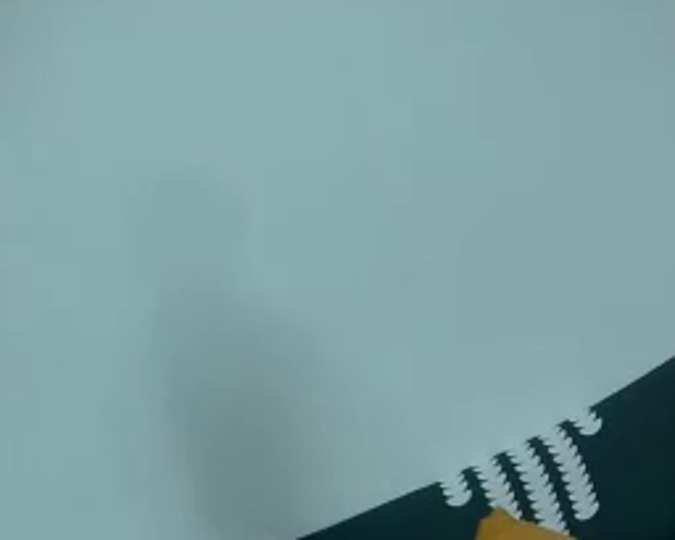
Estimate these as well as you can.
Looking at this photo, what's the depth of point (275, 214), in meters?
About 0.750 meters.
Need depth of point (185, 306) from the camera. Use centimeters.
About 73.6 centimeters.
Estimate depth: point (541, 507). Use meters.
About 0.587 meters.
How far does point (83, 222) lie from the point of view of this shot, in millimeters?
About 767 millimeters.
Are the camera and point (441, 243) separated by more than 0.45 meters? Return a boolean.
True
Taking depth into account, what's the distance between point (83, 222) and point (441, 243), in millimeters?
About 719 millimeters.
